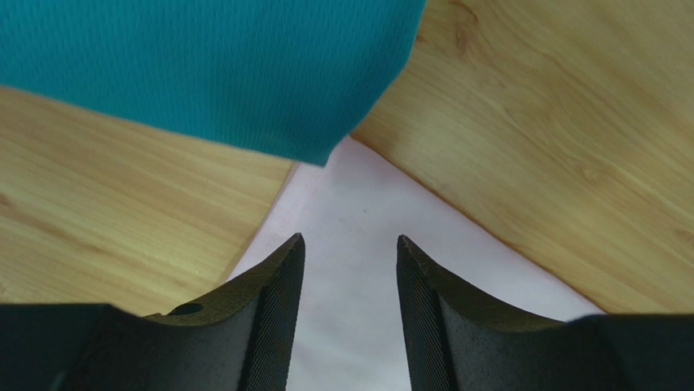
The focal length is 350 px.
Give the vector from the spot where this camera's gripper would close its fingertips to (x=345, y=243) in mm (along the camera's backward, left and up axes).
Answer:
(-62, 3, -9)

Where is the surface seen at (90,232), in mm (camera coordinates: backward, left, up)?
(-214, 162, -21)

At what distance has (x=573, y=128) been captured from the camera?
0.17m

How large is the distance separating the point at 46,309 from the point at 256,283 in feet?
0.20

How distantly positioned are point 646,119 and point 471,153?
0.279 feet

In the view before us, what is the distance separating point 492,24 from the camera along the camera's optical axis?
0.15 meters

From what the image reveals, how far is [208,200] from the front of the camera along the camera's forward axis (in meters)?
0.20

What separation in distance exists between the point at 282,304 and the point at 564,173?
0.538 feet

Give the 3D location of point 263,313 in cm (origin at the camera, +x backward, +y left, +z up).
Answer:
(-7.8, 2.0, -2.5)

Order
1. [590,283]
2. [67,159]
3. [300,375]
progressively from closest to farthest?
1. [67,159]
2. [590,283]
3. [300,375]

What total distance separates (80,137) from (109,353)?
0.20 meters

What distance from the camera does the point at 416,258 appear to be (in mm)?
113

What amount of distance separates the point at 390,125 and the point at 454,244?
0.08 metres

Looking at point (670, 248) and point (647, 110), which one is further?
point (670, 248)

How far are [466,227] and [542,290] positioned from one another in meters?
0.07

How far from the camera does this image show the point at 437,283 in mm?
92

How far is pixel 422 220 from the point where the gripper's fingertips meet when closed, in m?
0.07

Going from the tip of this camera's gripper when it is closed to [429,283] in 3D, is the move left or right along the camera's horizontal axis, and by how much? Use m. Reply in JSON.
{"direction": "right", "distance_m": 0.021}

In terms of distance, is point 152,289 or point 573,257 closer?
point 573,257

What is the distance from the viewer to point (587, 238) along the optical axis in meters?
0.20

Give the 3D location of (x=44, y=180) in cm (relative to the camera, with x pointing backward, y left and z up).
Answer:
(-19.8, 17.6, 1.0)

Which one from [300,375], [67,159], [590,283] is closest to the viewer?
[67,159]

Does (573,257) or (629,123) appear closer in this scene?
(629,123)

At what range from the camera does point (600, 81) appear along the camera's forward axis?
16.3 cm

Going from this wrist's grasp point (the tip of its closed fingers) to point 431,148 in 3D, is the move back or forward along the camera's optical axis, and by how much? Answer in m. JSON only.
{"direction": "forward", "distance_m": 0.032}

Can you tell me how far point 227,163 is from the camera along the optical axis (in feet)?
0.62

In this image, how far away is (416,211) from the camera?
199mm
